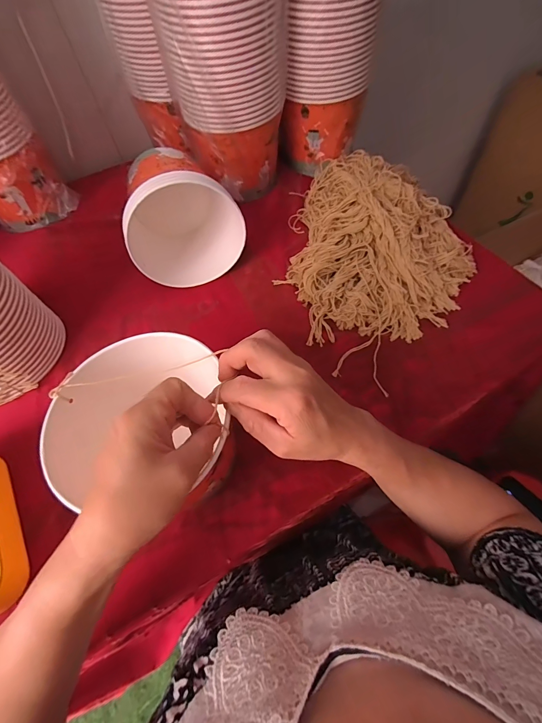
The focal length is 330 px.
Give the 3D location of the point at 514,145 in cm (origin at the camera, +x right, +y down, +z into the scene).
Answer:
(96.5, -85.5, 129.2)

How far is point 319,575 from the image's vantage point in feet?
0.950

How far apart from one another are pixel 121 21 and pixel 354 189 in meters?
0.440

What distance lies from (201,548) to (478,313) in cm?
48.2

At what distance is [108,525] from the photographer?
0.615 ft

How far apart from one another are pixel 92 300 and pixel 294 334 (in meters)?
0.344

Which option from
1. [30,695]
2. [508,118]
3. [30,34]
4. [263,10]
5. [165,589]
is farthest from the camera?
[508,118]

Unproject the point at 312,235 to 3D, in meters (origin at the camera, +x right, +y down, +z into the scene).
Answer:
(0.069, -0.206, 0.535)

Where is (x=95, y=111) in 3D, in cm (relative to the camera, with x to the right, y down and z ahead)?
(-36.0, -51.3, 66.8)

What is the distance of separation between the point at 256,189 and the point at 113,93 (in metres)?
0.383

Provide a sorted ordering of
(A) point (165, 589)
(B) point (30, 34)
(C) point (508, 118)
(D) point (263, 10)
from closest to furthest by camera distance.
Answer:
(A) point (165, 589) < (D) point (263, 10) < (B) point (30, 34) < (C) point (508, 118)

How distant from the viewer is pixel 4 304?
411 millimetres

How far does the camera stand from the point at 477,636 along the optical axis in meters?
0.205

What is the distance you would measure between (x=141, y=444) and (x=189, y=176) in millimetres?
375

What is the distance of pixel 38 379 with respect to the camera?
0.452 m

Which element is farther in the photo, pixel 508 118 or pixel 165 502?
pixel 508 118

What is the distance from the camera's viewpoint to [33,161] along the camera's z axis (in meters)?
0.550

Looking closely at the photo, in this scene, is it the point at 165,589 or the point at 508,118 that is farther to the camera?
the point at 508,118

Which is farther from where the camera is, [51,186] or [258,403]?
[51,186]

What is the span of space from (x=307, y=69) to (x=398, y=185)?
9.14 inches

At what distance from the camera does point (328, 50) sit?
1.594ft

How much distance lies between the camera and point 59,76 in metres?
0.599

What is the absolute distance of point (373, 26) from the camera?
1.563 ft
